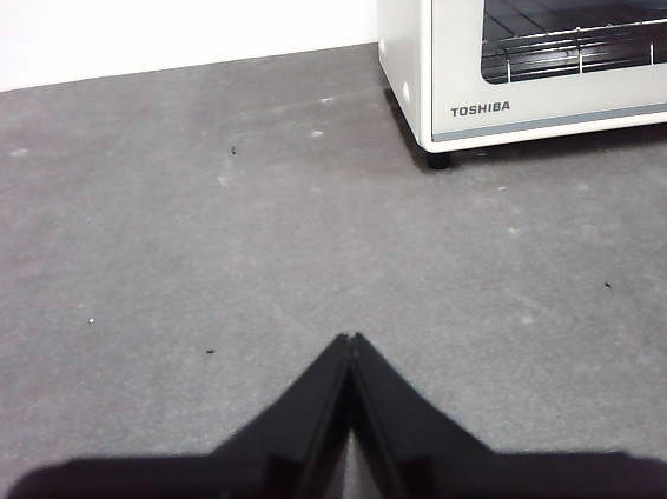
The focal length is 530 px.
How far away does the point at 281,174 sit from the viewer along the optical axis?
1.392 ft

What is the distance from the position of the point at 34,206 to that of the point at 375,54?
1.331 feet

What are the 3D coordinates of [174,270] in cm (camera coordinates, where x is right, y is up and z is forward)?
(-9.9, -1.3, 33.7)

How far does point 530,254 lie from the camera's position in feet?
1.028

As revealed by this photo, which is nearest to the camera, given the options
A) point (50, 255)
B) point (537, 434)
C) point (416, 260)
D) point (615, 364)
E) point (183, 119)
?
point (537, 434)

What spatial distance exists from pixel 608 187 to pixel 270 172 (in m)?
0.248

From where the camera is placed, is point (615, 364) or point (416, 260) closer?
point (615, 364)

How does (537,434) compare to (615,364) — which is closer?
(537,434)

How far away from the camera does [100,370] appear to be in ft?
0.907

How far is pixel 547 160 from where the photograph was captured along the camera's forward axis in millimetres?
399

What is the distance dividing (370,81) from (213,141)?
18.6 cm

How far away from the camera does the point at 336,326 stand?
0.928ft

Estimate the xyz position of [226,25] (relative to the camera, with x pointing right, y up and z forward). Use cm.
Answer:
(-12.8, 26.9, 64.5)

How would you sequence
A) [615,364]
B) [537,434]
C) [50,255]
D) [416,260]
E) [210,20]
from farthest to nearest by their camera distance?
[210,20]
[50,255]
[416,260]
[615,364]
[537,434]

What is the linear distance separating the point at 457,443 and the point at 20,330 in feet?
0.978

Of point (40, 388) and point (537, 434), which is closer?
point (537, 434)

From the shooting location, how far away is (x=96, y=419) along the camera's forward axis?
252 millimetres

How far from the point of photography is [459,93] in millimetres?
359

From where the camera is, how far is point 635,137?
0.413 meters

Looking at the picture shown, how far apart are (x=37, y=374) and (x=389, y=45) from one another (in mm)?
358

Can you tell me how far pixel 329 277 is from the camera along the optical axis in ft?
1.041

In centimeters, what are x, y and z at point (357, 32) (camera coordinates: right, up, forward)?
(3.0, 27.2, 66.6)

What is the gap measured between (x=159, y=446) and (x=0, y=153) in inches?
15.76
